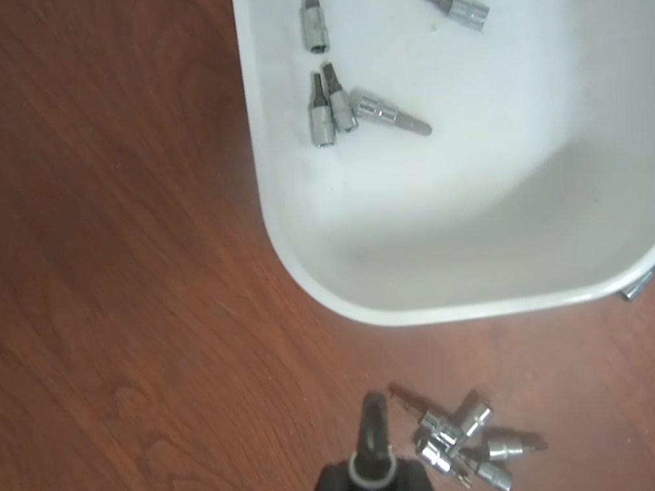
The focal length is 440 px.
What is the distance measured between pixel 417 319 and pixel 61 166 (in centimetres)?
21.0

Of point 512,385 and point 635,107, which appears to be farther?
point 512,385

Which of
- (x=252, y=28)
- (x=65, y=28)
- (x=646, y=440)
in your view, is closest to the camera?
(x=252, y=28)

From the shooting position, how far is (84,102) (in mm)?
250

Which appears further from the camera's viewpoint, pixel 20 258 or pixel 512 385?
pixel 20 258

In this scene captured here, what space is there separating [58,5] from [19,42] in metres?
0.029

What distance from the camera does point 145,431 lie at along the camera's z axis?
262 mm

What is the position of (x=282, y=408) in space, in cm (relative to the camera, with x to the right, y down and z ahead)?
(-2.3, 8.4, 25.0)

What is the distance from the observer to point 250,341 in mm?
249

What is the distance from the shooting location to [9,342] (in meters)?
0.268

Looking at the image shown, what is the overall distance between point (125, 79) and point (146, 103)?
17 mm

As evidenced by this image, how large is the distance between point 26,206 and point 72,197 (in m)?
0.027

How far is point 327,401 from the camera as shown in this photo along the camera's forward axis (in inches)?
9.70

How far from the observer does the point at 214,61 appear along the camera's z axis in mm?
236

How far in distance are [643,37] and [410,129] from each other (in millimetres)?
113

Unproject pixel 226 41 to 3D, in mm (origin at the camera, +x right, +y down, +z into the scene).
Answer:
(-52, -102, 234)

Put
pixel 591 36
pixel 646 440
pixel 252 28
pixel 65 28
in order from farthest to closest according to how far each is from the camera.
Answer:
pixel 65 28, pixel 646 440, pixel 591 36, pixel 252 28

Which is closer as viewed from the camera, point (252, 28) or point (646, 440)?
point (252, 28)

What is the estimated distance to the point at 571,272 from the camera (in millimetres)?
170

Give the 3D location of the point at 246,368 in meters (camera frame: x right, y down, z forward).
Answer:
(-0.043, 0.063, 0.251)

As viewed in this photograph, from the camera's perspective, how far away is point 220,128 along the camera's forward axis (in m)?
0.239

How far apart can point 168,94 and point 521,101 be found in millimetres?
187

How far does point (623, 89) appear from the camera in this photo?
188mm
